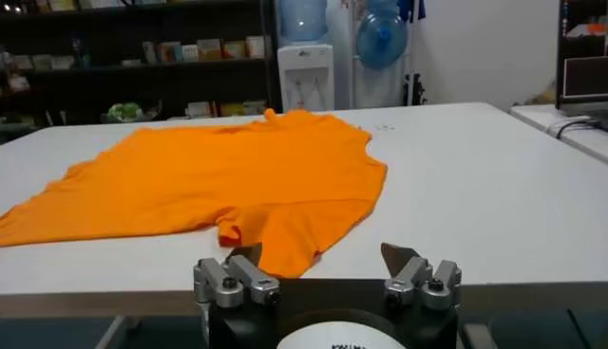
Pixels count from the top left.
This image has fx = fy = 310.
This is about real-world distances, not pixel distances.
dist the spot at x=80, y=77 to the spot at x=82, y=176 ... 208 cm.
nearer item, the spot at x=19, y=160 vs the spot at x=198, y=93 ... The spot at x=19, y=160.
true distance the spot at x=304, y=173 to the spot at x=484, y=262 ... 28 cm.
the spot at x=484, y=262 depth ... 30 cm.
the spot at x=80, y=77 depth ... 212 cm.
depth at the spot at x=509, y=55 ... 195 cm.
